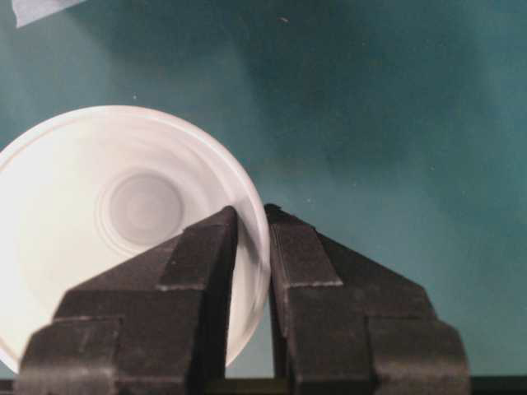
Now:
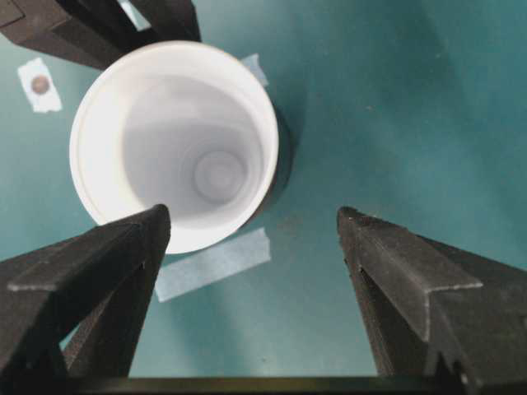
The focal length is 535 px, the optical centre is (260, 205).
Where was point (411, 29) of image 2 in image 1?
out of view
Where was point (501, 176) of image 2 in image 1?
[456, 124]
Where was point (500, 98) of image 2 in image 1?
[462, 14]
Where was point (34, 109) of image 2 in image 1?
out of view
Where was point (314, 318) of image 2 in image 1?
hidden
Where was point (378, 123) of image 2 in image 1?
[295, 41]
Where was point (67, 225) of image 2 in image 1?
out of view
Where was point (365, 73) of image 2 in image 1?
out of view
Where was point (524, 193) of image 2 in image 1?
[484, 148]
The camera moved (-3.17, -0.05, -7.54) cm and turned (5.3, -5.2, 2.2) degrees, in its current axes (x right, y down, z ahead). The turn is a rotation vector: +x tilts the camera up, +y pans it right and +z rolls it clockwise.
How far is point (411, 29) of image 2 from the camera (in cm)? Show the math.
In image 1: out of view, so can't triangulate
Depth by eye ~ 26.9 cm
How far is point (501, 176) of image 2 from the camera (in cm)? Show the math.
In image 1: (456, 124)
Lens distortion: small
Without the rotation = (456, 124) rotated by (-5.3, 5.2, -2.2) degrees = (508, 163)
Disparity in y = 163 - 176 = -13 px
Pixels from centre = 163 - 205 = -42 px
Depth = (focal length * move down - pixels from centre * move ahead) / disparity = (535 * (-0.05) - (-42) * (-7.54)) / (-13) = (-26.75 - 316.68) / (-13) = -343.43 / (-13) = 26.4 cm
